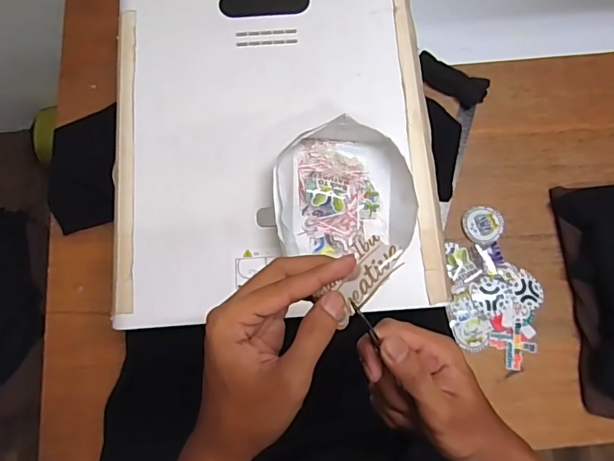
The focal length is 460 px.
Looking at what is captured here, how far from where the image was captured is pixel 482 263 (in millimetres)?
732

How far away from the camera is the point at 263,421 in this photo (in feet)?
0.931

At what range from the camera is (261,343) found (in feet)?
1.078

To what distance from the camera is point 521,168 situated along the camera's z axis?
76.2 centimetres

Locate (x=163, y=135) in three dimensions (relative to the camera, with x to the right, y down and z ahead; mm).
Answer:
(-184, -123, 583)

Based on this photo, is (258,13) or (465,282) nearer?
(258,13)

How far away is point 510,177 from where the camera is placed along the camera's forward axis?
0.759m

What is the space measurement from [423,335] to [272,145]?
33.1 centimetres

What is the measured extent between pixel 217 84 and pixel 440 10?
1.874 feet

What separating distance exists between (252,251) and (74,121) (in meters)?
0.428

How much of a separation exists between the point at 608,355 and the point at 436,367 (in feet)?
1.578

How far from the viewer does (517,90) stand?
78.7 cm

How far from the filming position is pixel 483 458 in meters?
0.336

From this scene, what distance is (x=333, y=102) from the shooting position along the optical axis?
601mm

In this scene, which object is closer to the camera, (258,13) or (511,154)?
(258,13)

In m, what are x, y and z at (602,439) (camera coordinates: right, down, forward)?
(0.416, 0.293, 0.684)

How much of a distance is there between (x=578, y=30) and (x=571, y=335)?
1.861 feet

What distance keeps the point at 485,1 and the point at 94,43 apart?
2.456ft

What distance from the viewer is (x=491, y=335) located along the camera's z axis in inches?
27.92

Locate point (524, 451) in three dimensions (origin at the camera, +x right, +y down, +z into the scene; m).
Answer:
(0.155, 0.157, 0.347)

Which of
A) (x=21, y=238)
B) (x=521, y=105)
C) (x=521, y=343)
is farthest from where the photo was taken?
(x=21, y=238)

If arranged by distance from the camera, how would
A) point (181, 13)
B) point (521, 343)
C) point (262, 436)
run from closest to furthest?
point (262, 436) → point (181, 13) → point (521, 343)

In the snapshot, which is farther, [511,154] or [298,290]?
[511,154]
